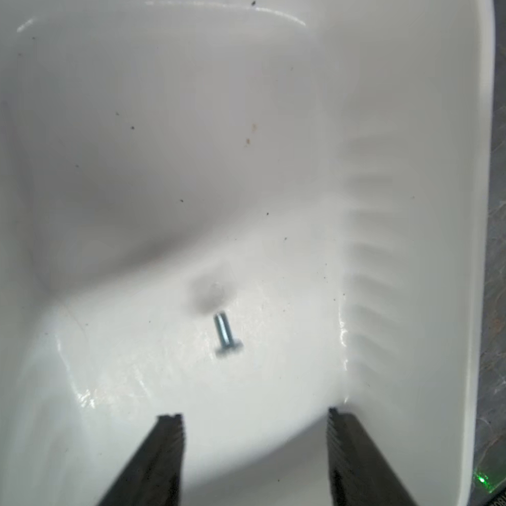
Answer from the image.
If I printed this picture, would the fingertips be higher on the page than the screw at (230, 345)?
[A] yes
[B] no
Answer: B
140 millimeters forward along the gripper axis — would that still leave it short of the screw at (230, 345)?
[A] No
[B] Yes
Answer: A
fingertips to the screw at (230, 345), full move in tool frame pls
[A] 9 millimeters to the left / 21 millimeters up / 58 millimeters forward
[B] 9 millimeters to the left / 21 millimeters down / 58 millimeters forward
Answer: B
